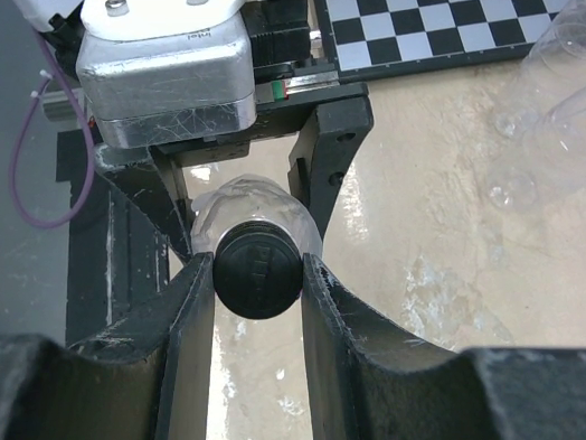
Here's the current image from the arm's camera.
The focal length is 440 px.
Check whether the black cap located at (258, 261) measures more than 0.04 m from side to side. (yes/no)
No.

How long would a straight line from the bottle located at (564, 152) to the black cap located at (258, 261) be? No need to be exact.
0.31 m.

